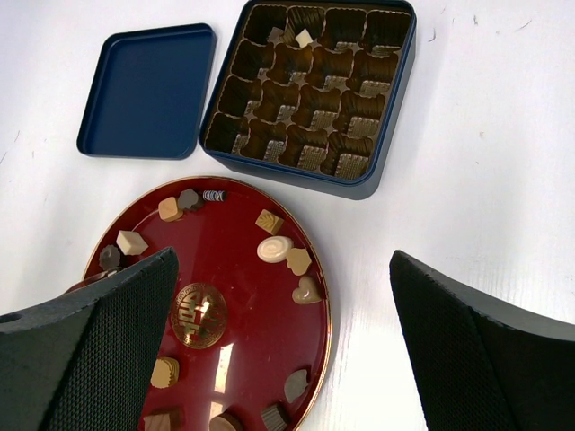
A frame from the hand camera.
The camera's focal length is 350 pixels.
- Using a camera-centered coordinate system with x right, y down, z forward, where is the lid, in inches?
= (-7.6, -5.7, 18.6)
